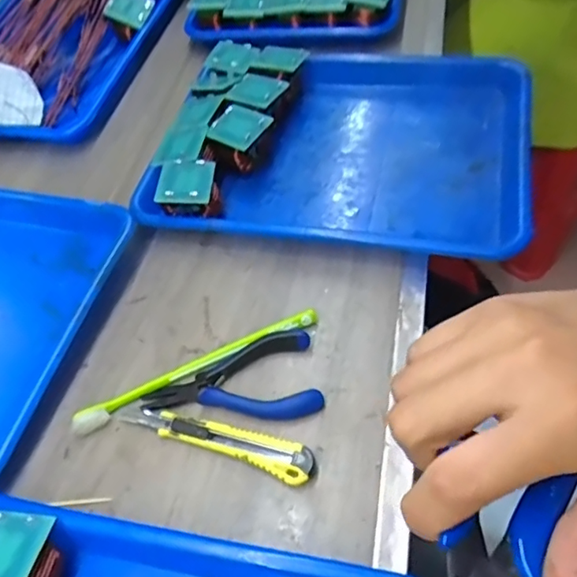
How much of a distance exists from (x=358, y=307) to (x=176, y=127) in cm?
24.8

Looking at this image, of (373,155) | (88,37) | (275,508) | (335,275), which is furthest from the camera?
(88,37)

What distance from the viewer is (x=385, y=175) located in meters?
0.514

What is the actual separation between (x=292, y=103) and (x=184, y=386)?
1.113 feet

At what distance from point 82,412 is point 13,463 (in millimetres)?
59

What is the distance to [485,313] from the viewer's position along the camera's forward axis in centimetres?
19.7

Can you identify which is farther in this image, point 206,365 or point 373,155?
point 373,155

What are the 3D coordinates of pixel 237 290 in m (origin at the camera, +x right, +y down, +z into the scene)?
(-0.042, 0.002, 0.450)

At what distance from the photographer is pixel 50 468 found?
0.379m

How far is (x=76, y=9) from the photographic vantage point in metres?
0.703

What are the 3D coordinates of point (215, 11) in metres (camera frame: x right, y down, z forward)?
(-0.088, -0.336, 0.666)

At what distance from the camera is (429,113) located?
0.556 metres

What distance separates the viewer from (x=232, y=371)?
0.399 metres

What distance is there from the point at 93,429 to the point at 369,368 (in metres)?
0.199

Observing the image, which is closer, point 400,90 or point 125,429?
point 125,429

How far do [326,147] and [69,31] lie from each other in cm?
39.6

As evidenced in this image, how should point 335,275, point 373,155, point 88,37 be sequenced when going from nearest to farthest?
point 335,275
point 373,155
point 88,37

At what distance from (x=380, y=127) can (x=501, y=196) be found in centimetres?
15.3

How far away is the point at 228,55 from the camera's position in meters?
0.568

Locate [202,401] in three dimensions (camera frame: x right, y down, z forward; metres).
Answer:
(-0.059, 0.078, 0.379)

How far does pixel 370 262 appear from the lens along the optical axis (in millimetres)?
445

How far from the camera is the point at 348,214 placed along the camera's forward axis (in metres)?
0.486

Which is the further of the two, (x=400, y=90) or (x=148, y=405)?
(x=400, y=90)
